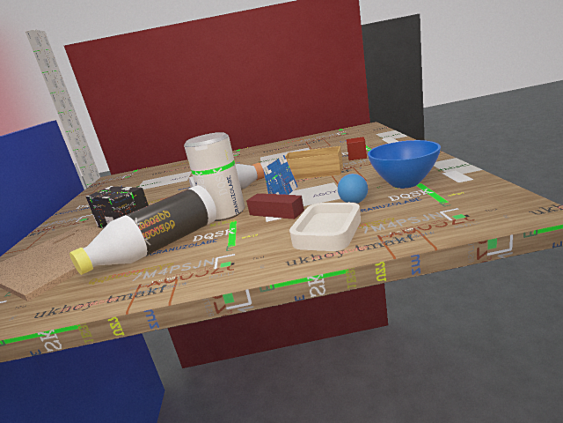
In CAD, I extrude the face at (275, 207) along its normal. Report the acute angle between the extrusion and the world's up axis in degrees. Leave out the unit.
90

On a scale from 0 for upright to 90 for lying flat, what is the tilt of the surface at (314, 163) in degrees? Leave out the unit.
0

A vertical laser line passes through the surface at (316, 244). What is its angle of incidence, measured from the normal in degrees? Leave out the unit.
90

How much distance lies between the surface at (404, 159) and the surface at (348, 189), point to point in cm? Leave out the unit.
14.2

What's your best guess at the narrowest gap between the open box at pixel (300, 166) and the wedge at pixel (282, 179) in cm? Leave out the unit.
3.7

